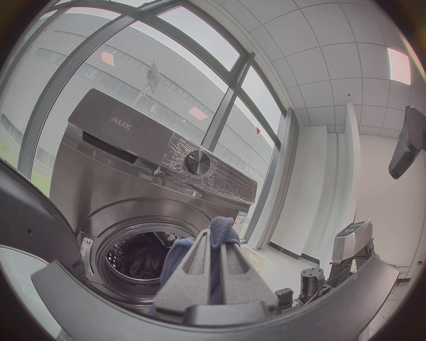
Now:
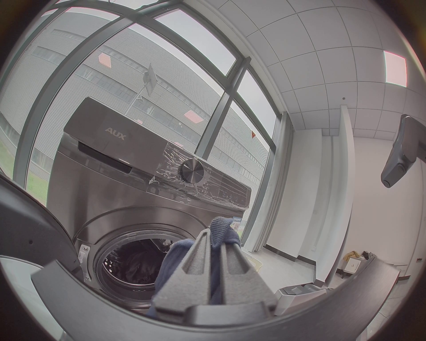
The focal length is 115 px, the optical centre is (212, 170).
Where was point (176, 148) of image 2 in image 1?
[182, 139]
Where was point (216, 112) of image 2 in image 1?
[220, 108]
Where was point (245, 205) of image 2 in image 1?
[251, 200]
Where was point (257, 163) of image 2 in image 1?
[262, 159]
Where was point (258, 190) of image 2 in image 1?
[262, 187]
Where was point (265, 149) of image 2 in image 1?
[270, 146]
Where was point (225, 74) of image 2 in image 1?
[229, 69]
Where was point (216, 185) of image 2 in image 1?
[222, 178]
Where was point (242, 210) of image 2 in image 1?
[248, 204]
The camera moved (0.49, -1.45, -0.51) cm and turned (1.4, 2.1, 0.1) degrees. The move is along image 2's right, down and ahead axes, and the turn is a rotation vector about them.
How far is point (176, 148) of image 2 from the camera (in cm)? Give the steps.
Match in image 1: (182, 139)
Lens distortion: small
With the camera's turn undone = (182, 139) rotated by (-1.4, -2.1, -0.1) degrees = (178, 142)
Shift in y = 142 − 148 = -6 px, too small to triangulate
Estimated depth ≈ 25.6 cm
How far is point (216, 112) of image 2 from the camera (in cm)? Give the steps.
Match in image 1: (220, 108)
Lens distortion: small
With the camera's turn undone = (220, 108) rotated by (-1.4, -2.1, -0.1) degrees = (216, 112)
Shift in x = 216 − 216 = 0 px, too small to triangulate
Estimated depth ≈ 122.1 cm
